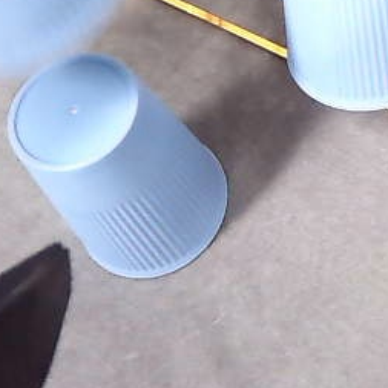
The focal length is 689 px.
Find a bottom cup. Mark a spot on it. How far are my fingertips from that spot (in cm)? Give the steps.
Where the fingertips would meet: pixel (290, 263), depth ≈ 12.3 cm
Bottom cup: pixel (118, 166), depth ≈ 28.5 cm
Ahead = object depth - fingertip depth = 28.5 - 12.3 = 16.2 cm
Right of the fingertips ≈ -6.9 cm
Down from the fingertips ≈ -0.1 cm
Total distance = √(ahead² + right² + down²) = √(16.2² + (-6.9)² + (-0.1)²) = 17.6 cm
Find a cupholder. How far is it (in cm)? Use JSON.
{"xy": [212, 20], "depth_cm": 43.3}
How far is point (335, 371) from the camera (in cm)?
32.2
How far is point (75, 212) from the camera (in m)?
0.31
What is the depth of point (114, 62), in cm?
29.5
